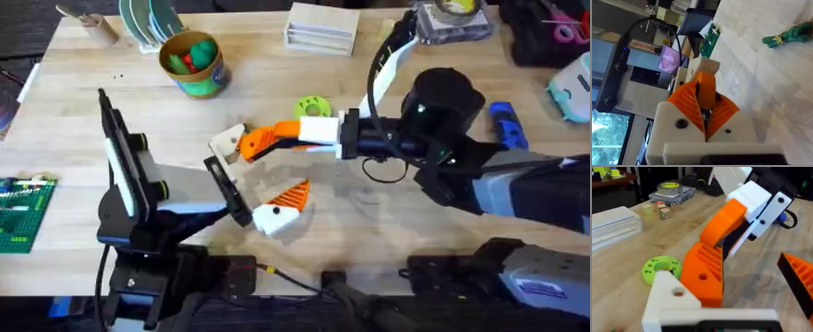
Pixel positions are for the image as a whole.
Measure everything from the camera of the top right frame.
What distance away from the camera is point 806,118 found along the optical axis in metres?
0.260

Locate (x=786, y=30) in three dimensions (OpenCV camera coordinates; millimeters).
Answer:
(173, -108, 344)

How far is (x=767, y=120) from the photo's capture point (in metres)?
0.335

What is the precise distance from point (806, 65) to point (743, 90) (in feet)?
0.579

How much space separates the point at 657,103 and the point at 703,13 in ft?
3.716

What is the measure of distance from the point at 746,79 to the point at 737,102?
6.8cm

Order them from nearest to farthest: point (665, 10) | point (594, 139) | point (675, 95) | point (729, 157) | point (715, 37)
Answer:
1. point (729, 157)
2. point (675, 95)
3. point (715, 37)
4. point (665, 10)
5. point (594, 139)

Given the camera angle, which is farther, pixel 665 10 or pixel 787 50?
pixel 665 10

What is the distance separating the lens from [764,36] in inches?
16.15

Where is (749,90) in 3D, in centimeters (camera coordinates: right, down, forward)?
(11.5, 2.0, 41.5)

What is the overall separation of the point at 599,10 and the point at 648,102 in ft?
20.739

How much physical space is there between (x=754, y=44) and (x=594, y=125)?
418.6 cm

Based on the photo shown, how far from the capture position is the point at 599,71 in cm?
292.1

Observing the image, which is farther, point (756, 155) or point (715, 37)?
point (715, 37)

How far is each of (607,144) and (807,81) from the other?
14.446ft

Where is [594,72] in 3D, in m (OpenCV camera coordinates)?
(-1.860, -0.179, 2.902)

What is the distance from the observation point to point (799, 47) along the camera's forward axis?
0.998 feet

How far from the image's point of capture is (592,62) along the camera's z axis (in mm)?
2840

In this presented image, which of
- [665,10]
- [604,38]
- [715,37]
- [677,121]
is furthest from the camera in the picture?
[604,38]

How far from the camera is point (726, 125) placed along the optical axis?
0.149 metres

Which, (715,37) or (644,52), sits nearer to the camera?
(715,37)

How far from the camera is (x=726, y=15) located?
0.681m

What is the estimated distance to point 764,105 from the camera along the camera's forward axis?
13.85 inches
